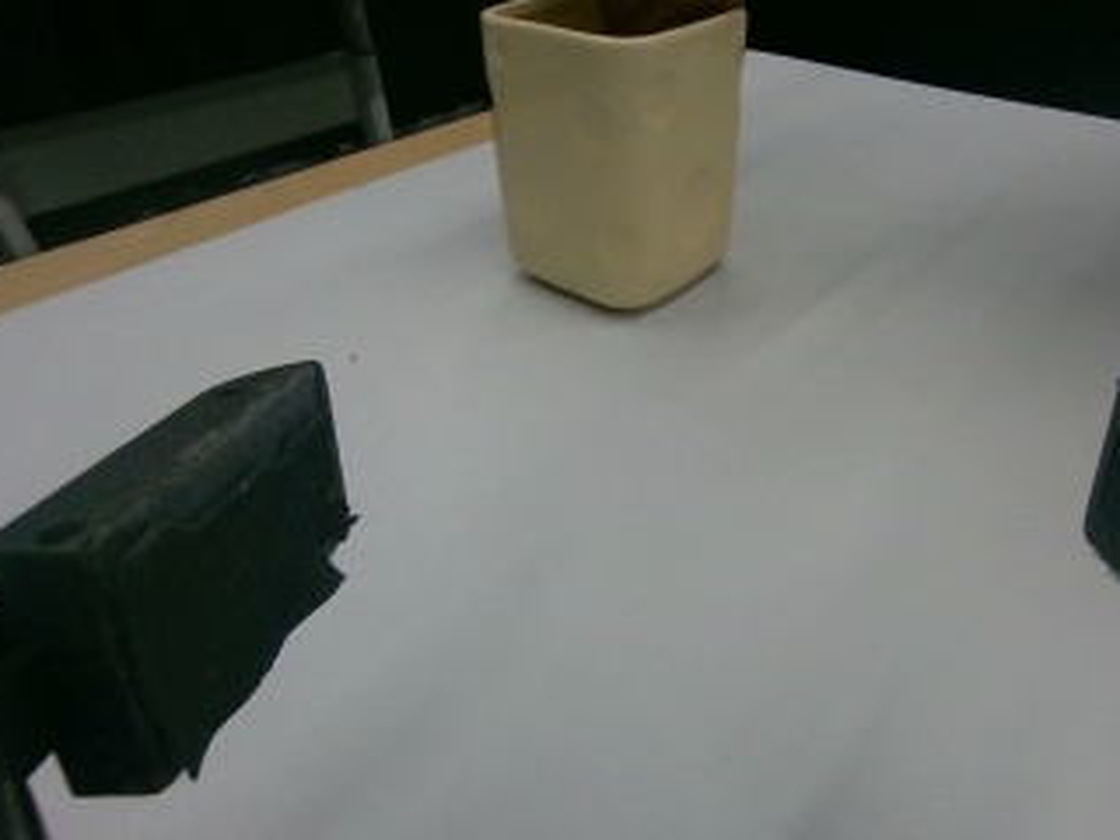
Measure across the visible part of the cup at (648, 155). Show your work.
Physical size ~ 9.7 cm
Endpoints: (498, 155), (736, 155)
Size in the image = 736 - 498 = 238 px
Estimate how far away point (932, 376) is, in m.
0.296
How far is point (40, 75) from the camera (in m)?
1.348
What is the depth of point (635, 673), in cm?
19.4
